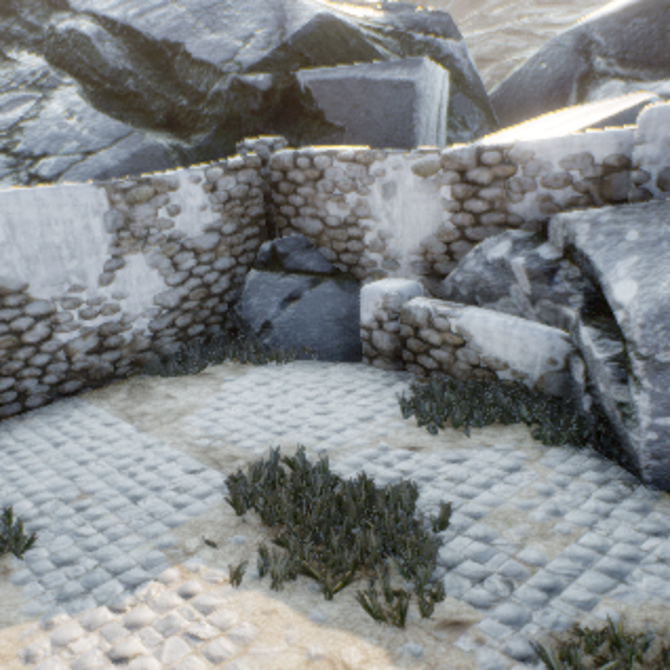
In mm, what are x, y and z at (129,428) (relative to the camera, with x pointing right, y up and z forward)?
(-2698, -1232, 8457)

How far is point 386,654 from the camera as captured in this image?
180 inches

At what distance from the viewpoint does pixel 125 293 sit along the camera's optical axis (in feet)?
33.1

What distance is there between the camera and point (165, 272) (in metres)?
10.5

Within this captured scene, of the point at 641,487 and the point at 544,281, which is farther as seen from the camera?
the point at 544,281

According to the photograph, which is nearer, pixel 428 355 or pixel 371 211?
pixel 428 355

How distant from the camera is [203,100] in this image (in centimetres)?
1429

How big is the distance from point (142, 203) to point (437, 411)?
17.7 feet

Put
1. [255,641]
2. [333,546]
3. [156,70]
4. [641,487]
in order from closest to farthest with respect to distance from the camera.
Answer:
[255,641] → [333,546] → [641,487] → [156,70]

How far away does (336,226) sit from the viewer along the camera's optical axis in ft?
36.2

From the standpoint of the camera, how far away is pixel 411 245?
10224 mm

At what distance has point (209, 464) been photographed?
7405 millimetres

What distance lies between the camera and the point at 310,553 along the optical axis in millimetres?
5390

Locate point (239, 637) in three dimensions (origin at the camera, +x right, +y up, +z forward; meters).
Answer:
(-0.72, -2.25, 4.75)

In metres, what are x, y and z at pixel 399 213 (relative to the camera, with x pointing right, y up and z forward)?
(0.87, 1.71, 10.22)

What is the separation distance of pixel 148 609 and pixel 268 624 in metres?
1.00

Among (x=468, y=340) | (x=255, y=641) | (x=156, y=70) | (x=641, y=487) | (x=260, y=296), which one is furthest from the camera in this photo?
(x=156, y=70)

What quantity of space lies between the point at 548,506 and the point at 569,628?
1.63 m

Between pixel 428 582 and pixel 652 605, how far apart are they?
1.57 m

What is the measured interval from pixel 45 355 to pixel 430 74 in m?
9.09

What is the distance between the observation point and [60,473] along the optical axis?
736 cm

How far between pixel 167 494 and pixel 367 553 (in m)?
2.36
